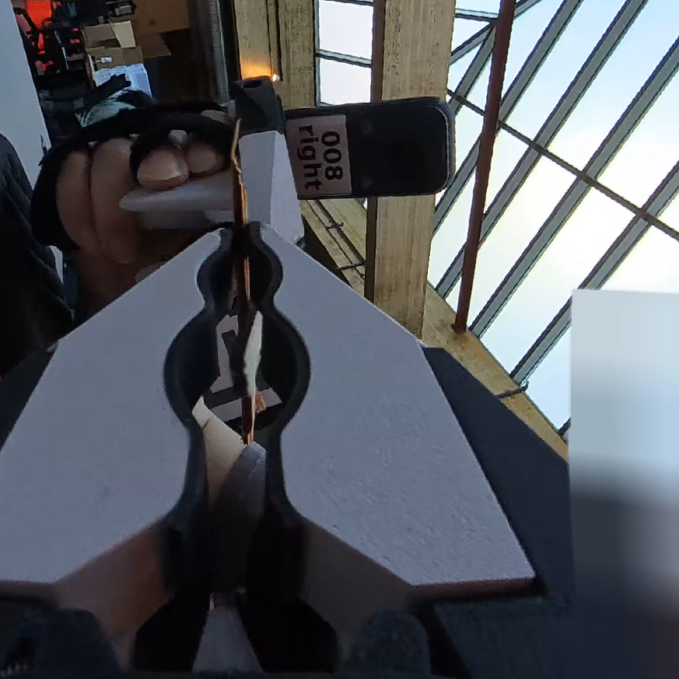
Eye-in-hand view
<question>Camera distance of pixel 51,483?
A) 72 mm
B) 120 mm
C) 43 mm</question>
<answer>A</answer>
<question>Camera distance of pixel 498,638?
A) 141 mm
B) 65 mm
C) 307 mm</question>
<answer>B</answer>
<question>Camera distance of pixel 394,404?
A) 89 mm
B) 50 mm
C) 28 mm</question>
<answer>A</answer>
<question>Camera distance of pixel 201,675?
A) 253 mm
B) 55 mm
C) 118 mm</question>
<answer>B</answer>
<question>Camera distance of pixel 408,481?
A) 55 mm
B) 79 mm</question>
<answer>B</answer>
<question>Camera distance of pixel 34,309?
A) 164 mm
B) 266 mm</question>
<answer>B</answer>
